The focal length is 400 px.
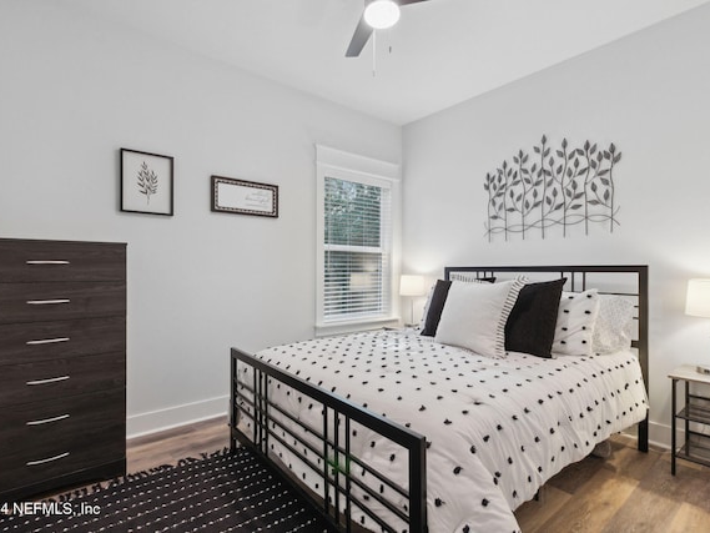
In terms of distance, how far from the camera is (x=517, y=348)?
90.7 inches

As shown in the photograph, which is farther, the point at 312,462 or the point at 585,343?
the point at 585,343

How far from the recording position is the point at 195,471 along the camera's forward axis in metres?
2.16

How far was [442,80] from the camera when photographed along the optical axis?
3.24m

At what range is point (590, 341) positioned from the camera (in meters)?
2.30

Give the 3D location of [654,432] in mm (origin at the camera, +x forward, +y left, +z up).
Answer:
(2533, -1914, -1060)

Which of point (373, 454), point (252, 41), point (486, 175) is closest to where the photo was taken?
point (373, 454)

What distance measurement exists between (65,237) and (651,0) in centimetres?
368

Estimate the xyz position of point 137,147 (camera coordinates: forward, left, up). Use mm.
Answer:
(2667, 1424, 778)

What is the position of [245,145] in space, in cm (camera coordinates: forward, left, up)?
(315, 85, 94)

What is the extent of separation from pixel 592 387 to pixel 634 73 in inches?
81.7

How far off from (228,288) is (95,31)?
1832 mm

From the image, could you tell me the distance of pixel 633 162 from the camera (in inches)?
103

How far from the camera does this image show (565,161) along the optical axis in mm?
2941

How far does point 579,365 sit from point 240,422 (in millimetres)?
1969

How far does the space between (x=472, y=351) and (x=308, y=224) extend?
1.86 metres

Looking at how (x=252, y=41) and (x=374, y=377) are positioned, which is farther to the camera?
(x=252, y=41)

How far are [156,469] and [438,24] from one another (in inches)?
121

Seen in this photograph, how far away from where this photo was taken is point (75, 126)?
2.45 metres

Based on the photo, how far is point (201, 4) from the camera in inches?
92.8

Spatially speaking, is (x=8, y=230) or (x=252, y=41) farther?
(x=252, y=41)

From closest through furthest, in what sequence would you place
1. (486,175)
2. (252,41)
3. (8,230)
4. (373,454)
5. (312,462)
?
(373,454) < (312,462) < (8,230) < (252,41) < (486,175)

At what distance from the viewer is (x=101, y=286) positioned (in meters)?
2.06
